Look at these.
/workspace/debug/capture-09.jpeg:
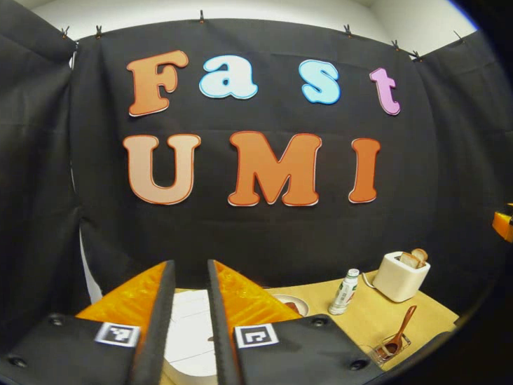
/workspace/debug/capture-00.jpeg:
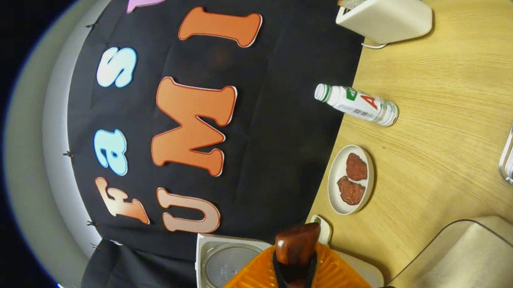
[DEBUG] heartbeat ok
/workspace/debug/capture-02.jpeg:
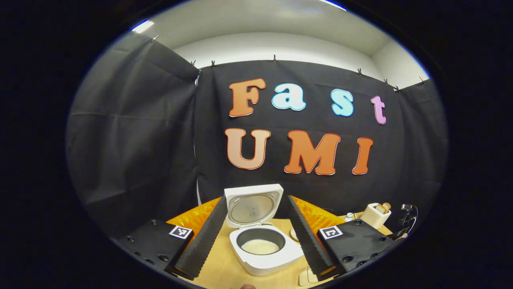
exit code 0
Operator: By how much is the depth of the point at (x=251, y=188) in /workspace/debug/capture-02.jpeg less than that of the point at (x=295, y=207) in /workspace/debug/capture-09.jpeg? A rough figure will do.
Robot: 46cm.
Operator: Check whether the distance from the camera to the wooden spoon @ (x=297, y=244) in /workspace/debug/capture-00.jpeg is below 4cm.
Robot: No.
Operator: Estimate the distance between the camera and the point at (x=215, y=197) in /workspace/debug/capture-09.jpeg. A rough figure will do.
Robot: 86cm.
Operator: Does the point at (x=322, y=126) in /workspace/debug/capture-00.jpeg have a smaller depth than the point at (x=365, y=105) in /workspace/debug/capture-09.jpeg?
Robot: Yes.
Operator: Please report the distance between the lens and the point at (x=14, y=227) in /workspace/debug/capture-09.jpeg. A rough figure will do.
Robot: 42cm.
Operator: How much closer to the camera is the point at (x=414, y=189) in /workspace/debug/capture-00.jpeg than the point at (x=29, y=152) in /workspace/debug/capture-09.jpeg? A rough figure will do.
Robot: 23cm.
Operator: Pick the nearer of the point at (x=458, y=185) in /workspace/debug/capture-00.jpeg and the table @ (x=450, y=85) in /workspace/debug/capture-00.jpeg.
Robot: The point at (x=458, y=185) in /workspace/debug/capture-00.jpeg.
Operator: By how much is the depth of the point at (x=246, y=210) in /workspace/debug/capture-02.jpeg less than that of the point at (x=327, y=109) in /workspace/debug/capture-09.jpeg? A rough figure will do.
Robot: 44cm.
